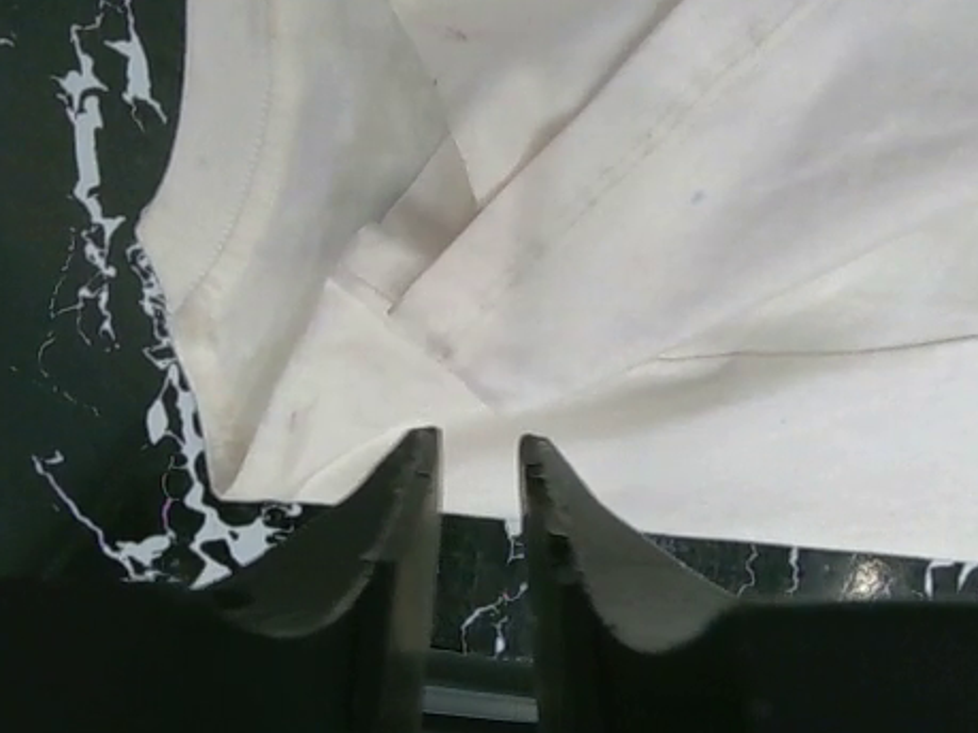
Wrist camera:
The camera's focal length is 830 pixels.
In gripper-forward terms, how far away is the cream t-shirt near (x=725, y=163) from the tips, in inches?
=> 2.9 in.
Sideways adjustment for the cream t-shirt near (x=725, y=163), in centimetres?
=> 5.5 cm right.
